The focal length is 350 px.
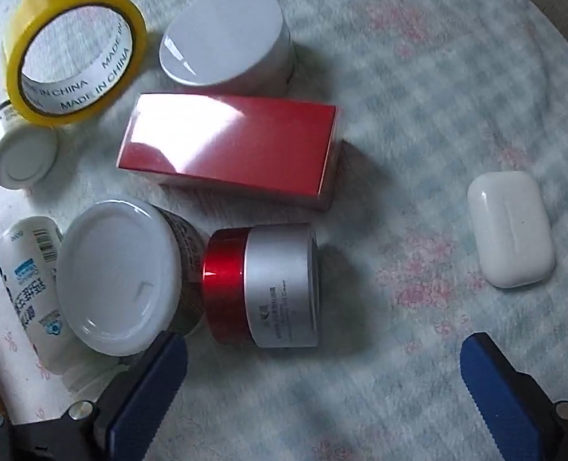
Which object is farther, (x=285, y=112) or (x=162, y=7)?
(x=162, y=7)

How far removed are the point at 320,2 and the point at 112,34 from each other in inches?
5.63

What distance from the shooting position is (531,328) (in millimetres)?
146

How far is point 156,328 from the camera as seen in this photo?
0.421 feet

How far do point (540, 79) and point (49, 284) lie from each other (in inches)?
11.91

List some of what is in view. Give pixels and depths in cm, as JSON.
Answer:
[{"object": "pale checked sheet", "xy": [436, 38], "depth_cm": 17.2}, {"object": "red box", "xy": [230, 147], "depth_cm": 14.4}, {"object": "white lid", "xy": [117, 274], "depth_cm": 13.2}, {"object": "red-and-silver jar", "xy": [264, 285], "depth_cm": 13.5}, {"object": "white earbud case", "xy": [510, 228], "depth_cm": 14.3}, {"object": "white-lidded round jar", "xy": [224, 38], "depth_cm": 15.0}]

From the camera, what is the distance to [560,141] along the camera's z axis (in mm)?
152

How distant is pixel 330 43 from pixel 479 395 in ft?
0.610

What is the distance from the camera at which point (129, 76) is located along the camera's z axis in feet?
0.664

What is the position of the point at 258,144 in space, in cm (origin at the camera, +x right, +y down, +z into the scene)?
(-1.1, -3.5, 14.2)

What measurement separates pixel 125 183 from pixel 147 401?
14.7 cm

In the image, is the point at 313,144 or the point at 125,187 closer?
the point at 313,144

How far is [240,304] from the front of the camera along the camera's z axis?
13.6 centimetres

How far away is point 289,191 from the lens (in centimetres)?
13.7

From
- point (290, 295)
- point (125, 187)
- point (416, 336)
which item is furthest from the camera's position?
point (125, 187)

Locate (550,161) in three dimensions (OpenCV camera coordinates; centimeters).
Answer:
(14.7, -4.0, 15.3)

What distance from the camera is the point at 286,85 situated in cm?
17.8

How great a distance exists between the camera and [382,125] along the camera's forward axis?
16.9cm
